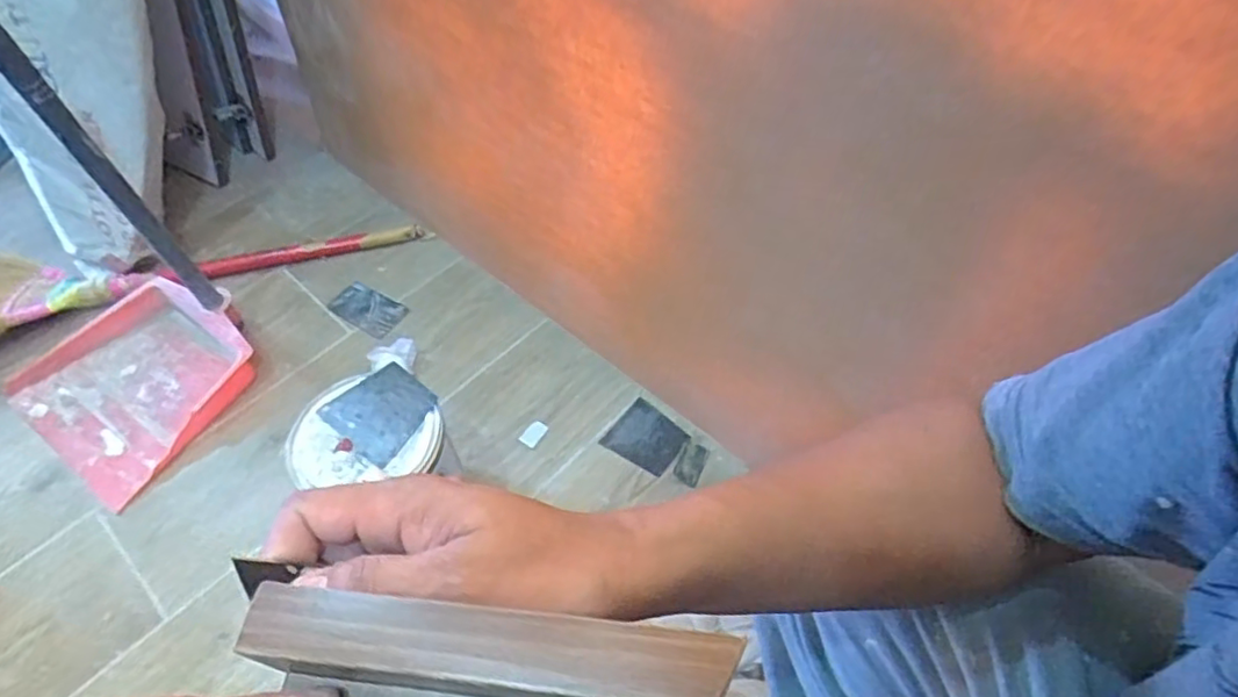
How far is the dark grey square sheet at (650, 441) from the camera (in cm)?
93.0
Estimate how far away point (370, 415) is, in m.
0.72
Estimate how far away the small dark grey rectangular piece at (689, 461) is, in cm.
90.8
